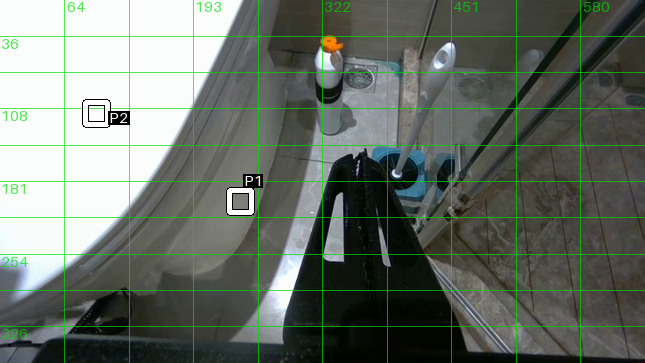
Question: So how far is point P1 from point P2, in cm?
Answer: 35.3 centimeters

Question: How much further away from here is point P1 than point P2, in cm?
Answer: 32.6 centimeters

